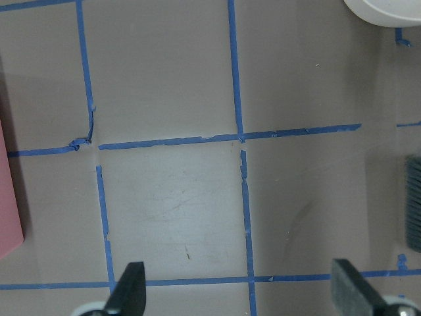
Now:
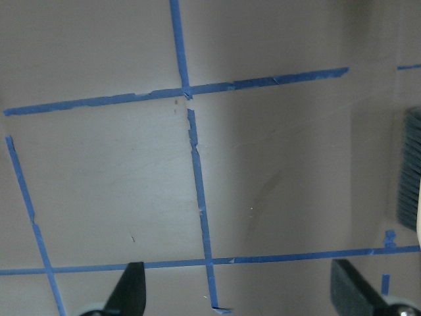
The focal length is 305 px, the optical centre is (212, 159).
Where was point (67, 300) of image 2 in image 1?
hidden
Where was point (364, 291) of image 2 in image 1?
on the gripper
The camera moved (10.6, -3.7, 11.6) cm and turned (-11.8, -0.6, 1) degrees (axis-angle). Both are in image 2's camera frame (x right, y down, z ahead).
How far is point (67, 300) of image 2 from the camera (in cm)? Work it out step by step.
Same point in image 1: hidden, so can't triangulate
Depth ≈ 46.8 cm
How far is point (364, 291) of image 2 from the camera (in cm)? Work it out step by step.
Same point in image 1: it moves with the camera, so can't triangulate
Depth ≈ 11.5 cm
